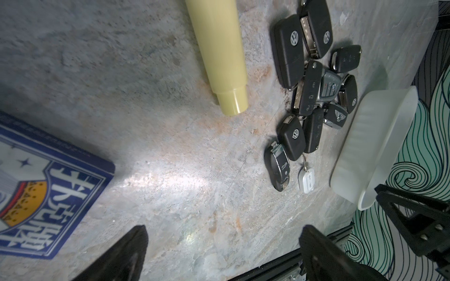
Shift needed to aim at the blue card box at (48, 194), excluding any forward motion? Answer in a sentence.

Aligning the claw with the blue card box at (48, 194) in the gripper's own frame takes 3.7 inches left and 1.1 inches up.

